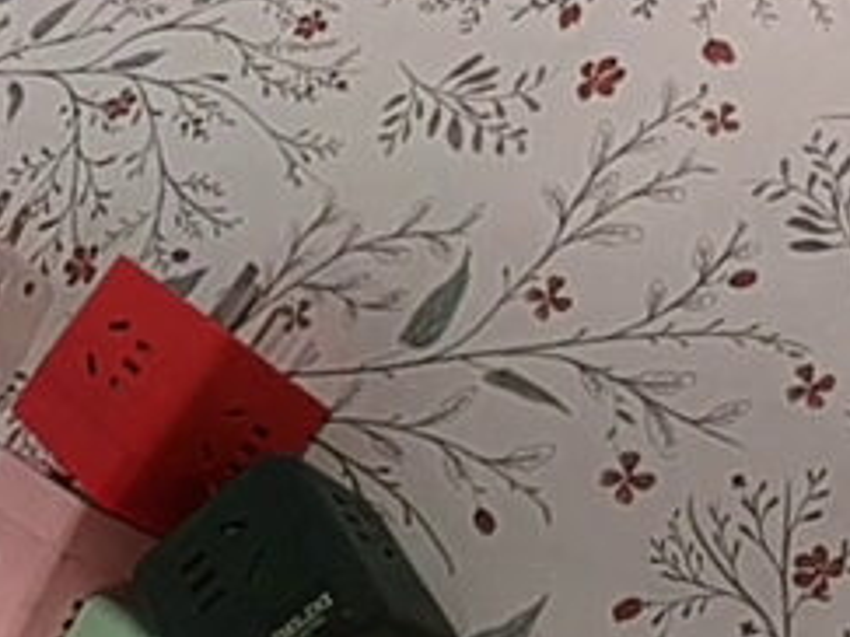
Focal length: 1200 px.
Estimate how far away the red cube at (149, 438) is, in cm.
32.7
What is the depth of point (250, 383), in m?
0.330
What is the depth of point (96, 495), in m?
0.313
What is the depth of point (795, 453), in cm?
30.2
